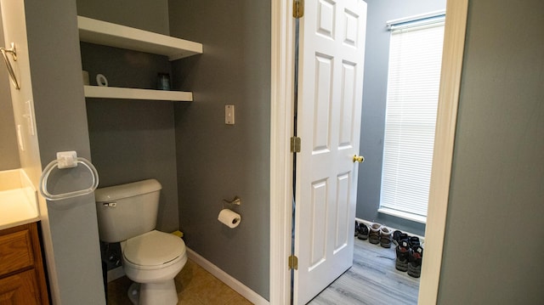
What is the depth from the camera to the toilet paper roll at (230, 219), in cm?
171.9
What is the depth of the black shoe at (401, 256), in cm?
216.4
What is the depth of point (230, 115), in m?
1.702
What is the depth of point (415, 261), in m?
2.088
